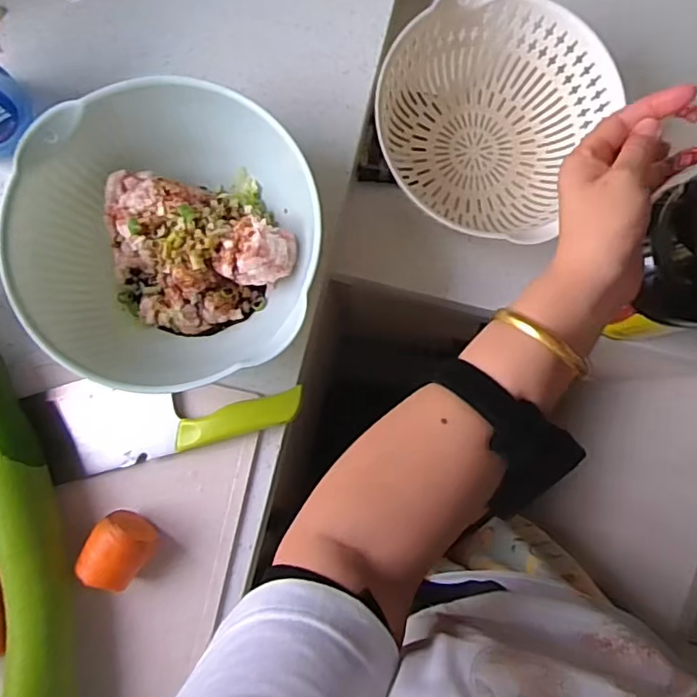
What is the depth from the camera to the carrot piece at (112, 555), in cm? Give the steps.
Opposite edges: (139, 514), (95, 589)
Physical span parallel to the image plane ≈ 7.6 cm
Apparent span = √((139 - 95)² + (589 - 514)²) = 87 px
Focal length ≈ 580 px
Depth = focal length · physical span / apparent span = 580 · 7.6 / 87 = 50.7 cm
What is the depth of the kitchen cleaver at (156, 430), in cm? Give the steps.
Opposite edges: (42, 447), (301, 385)
Physical span parallel to the image plane ≈ 24.5 cm
Apparent span = √((301 - 42)² + (447 - 385)²) = 266 px
Depth = focal length · physical span / apparent span = 580 · 24.5 / 266 = 53.4 cm
